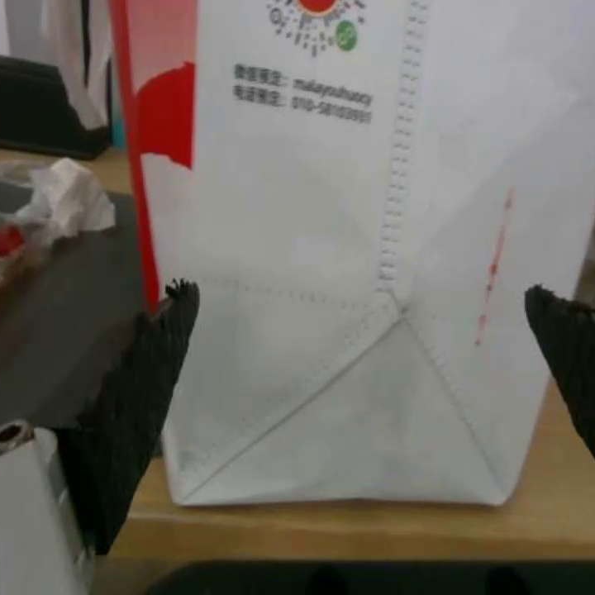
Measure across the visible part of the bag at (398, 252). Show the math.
Physical span: about 21.5 cm
Endpoints: (154, 252), (586, 252)
Span in the image = 586 - 154 = 432 px
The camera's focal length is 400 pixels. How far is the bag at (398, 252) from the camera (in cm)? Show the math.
Depth = focal length * physical span / span in the image = 400 * 21.5 / 432 = 19.9 cm
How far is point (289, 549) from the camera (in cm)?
21.6
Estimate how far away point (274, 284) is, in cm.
18.8
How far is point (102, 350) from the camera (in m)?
0.09
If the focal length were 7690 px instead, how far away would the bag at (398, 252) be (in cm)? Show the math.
Depth = focal length * physical span / span in the image = 7690 * 21.5 / 432 = 382.7 cm
